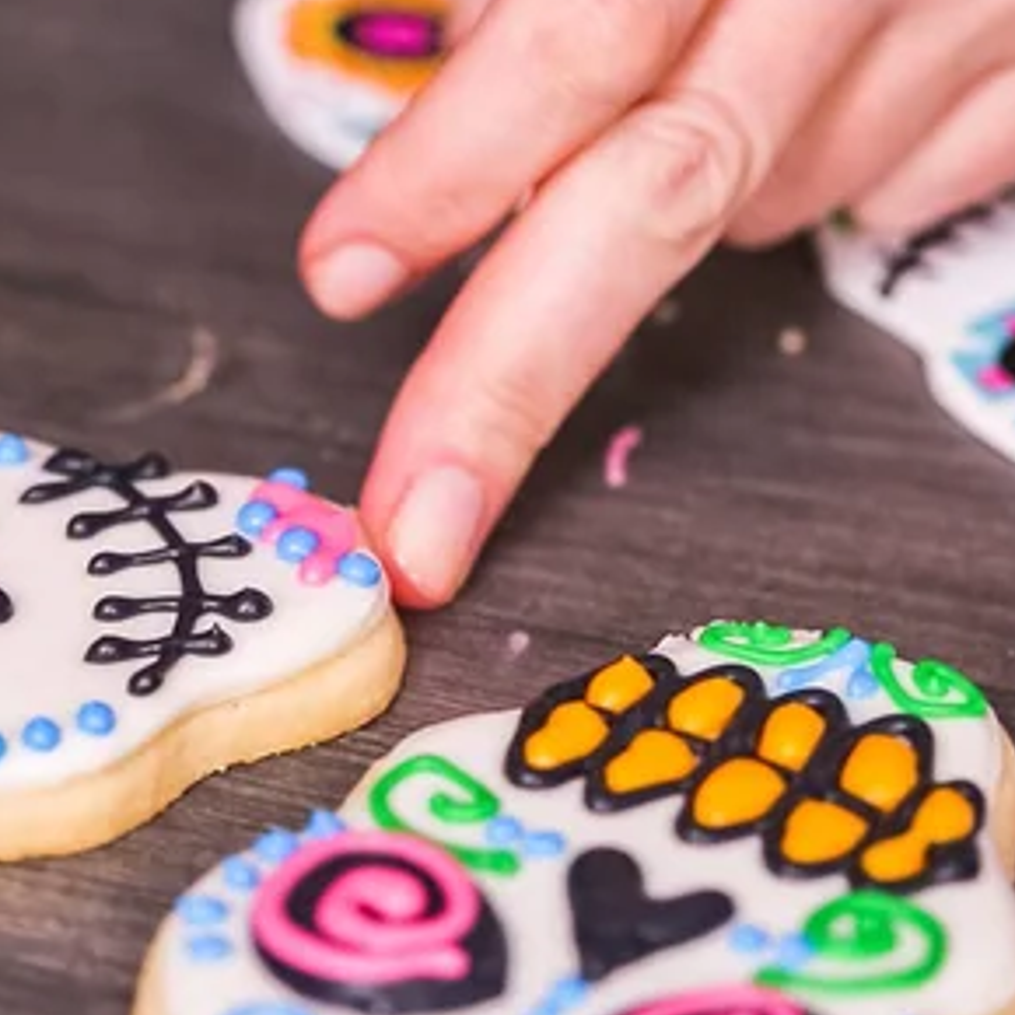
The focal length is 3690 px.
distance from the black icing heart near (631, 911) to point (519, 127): 10.0 cm
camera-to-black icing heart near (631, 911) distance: 35.0 cm
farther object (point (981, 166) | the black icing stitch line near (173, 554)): point (981, 166)
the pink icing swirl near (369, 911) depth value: 34.9 cm
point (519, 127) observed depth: 41.0 cm
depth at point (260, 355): 44.9 cm
